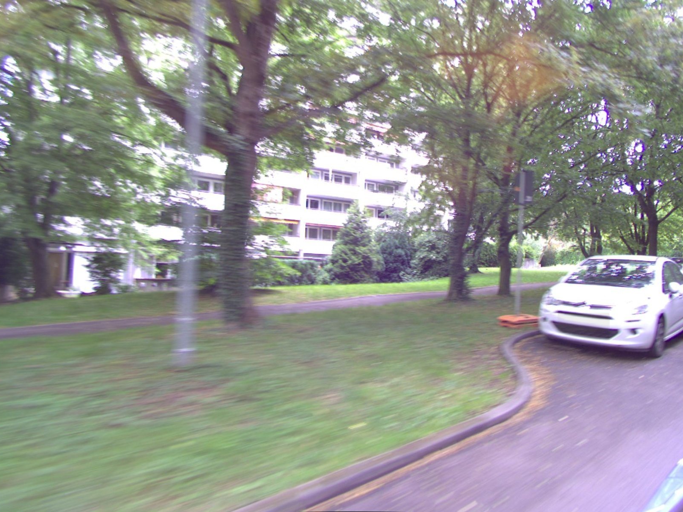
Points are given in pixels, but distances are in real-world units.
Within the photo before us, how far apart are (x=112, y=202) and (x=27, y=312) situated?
7.10 meters

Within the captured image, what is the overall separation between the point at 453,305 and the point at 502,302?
5.60ft

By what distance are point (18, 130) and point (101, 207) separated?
4307 millimetres

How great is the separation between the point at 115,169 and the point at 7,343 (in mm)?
11054

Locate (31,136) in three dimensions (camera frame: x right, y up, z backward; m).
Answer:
(-8.45, 3.14, -11.79)

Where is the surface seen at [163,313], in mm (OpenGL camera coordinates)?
(-4846, -1513, -11730)

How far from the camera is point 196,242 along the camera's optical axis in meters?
5.24

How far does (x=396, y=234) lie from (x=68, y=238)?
23.4 m

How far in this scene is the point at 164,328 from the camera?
848 centimetres

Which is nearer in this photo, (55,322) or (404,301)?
(55,322)

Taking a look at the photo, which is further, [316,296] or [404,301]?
[316,296]

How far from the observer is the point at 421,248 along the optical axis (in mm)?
31345

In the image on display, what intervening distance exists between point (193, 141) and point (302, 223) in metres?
31.2

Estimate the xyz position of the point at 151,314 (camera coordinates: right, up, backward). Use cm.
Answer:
(-510, -151, -1155)

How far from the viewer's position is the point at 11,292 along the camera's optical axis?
843 inches

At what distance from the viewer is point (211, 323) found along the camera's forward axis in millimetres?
8687

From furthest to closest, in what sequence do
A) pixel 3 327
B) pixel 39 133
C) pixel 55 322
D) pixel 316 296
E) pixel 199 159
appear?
pixel 316 296 > pixel 39 133 > pixel 55 322 > pixel 3 327 > pixel 199 159

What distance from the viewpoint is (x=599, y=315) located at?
20.4 ft

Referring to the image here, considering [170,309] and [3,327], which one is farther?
[170,309]

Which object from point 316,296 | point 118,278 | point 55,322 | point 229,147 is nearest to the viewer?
point 229,147

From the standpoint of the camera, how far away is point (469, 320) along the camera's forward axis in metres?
8.35

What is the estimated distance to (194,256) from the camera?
17.5 ft

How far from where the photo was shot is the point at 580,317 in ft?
20.9
